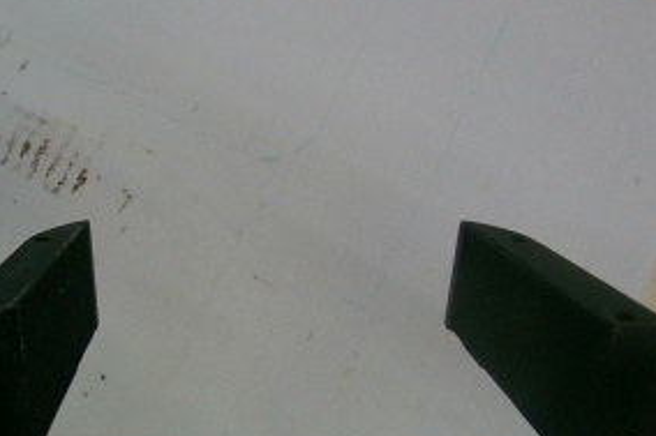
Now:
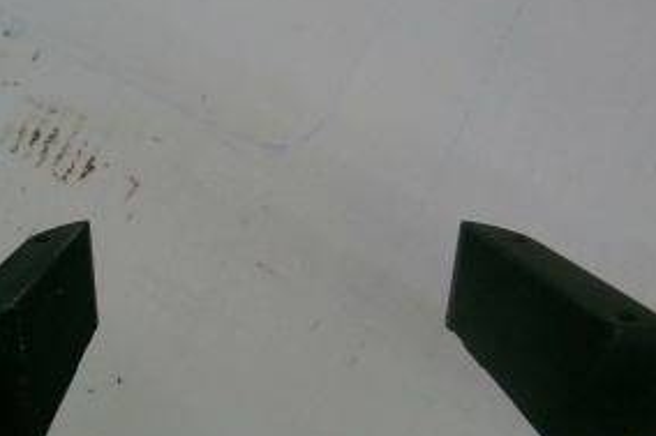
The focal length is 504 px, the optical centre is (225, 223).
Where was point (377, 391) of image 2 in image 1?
[372, 399]
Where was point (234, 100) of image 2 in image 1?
[226, 111]
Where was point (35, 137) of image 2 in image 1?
[25, 148]
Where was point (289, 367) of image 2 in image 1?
[286, 378]
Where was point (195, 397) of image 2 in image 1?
[193, 409]
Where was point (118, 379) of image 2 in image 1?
[116, 392]
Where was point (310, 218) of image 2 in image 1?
[304, 229]
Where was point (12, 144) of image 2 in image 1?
[2, 155]
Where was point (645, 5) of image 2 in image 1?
[624, 20]
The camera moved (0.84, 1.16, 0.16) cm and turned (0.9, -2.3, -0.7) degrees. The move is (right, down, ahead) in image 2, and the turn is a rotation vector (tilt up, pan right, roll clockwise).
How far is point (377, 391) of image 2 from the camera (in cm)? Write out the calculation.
Match in image 1: (372, 399)
Lens distortion: small
With the camera's turn undone = (372, 399) rotated by (-0.9, 2.3, 0.7) degrees = (393, 412)
Shift in y = 412 - 391 = 21 px
Pixels from centre = 412 - 223 = 189 px
Depth = (focal length × move down - pixels from centre × move ahead) / shift = (504 × 1.16 - 189 × 0.16) / 21 = (584.64 - 30.24) / 21 = 554.4 / 21 = 26.4 cm
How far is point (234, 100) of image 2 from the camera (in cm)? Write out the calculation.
Match in image 1: (226, 111)
Lens distortion: small
With the camera's turn undone = (226, 111) rotated by (-0.9, 2.3, 0.7) degrees = (248, 119)
Shift in y = 119 - 100 = 19 px
Pixels from centre = 119 - 223 = -104 px
Depth = (focal length × move down - pixels from centre × move ahead) / shift = (504 × 1.16 - (-104) × 0.16) / 19 = (584.64 - (-16.64)) / 19 = 601.28 / 19 = 31.6 cm
